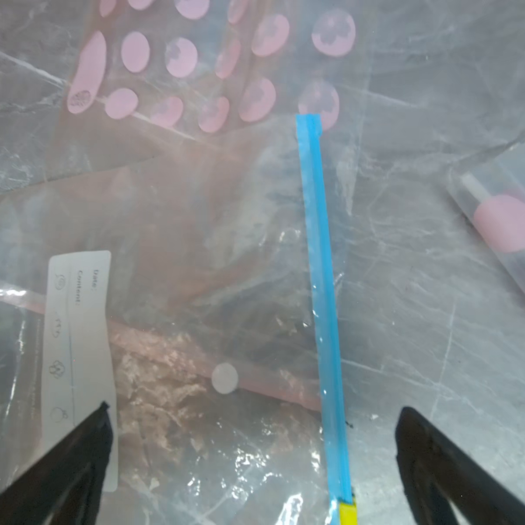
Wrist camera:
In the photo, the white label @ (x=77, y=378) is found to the left of the gripper.
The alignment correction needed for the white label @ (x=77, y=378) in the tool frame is 0.124 metres to the left and 0.074 metres down.
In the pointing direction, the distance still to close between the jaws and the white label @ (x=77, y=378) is 0.084 metres.
